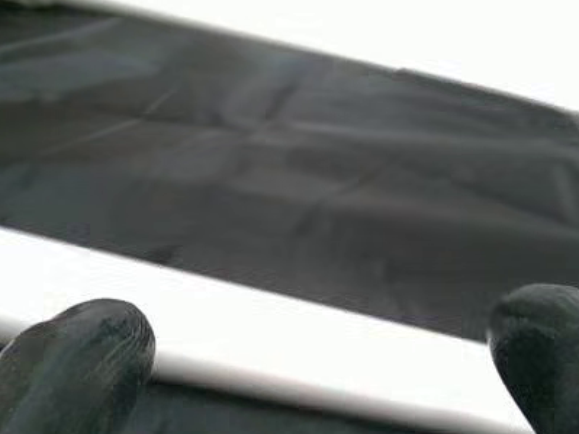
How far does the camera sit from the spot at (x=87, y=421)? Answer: 7.1 cm, roughly.
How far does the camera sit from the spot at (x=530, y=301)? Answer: 9.2 cm, roughly.
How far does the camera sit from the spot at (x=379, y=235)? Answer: 25.8 cm, roughly.
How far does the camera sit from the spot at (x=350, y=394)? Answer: 15.7 cm, roughly.
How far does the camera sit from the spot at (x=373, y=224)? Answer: 26.7 cm, roughly.
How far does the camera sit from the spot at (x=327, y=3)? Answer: 60.0 cm, roughly.
